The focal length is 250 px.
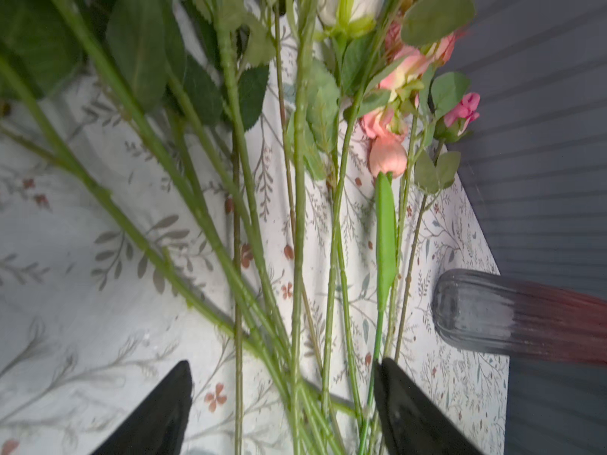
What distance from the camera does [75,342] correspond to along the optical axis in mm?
102

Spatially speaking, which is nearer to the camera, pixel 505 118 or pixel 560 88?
pixel 560 88

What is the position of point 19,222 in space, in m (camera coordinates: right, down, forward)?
(-0.112, -0.002, 0.092)

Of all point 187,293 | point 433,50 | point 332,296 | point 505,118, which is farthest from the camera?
point 505,118

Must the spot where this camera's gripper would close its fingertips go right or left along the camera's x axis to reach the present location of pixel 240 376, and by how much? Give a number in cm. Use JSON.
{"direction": "left", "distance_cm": 3.0}

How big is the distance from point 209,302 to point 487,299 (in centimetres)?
33.9

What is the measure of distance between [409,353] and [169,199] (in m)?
0.314

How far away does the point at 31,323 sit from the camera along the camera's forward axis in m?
0.093

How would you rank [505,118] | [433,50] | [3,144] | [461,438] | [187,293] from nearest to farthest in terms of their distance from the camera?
[461,438] < [3,144] < [187,293] < [433,50] < [505,118]

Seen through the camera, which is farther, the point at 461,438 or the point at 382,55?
the point at 382,55

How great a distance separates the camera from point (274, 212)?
0.594ft

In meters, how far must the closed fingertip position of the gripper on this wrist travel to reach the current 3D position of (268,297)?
0.068

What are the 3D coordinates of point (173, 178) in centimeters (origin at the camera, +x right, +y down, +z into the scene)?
(-6.7, -2.3, 12.6)

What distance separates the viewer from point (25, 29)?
0.290 feet

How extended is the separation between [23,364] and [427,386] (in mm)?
404

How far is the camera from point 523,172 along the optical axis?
47.5 centimetres

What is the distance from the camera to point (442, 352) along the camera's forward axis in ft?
1.286

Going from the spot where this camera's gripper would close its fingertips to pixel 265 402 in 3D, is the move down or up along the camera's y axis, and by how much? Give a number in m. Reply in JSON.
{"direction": "down", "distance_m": 0.059}

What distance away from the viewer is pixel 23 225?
9.2 centimetres

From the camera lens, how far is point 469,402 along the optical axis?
0.469m

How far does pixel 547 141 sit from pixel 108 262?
571 millimetres

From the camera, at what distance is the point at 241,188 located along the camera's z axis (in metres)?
0.162

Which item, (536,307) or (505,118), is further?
(505,118)

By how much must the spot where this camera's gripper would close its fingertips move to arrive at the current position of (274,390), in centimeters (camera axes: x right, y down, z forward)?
(-1.3, 5.4, 8.1)

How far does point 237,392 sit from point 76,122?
0.511ft

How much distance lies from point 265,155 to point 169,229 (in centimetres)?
8.0

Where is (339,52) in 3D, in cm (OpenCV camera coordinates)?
(2.8, -13.3, 21.1)
